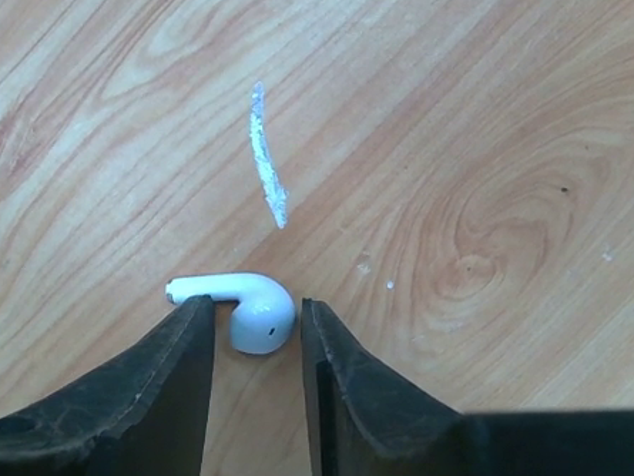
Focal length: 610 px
How distant is the white earbud from the gripper fingertips in centimetres? Just the number.
0.2
